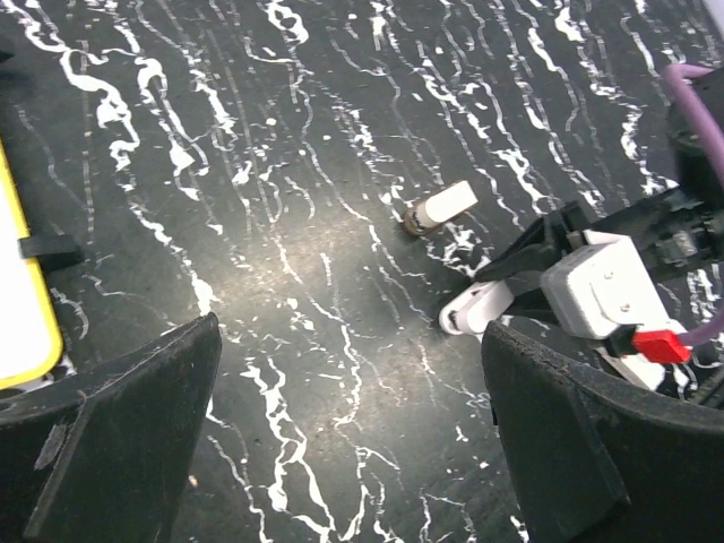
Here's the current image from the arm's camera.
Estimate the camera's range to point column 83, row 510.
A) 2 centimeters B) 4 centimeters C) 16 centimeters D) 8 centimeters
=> D
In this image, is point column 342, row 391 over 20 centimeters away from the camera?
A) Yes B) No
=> A
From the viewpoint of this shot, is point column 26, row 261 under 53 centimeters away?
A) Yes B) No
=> A
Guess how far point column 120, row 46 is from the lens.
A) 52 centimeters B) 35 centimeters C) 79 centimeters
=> B
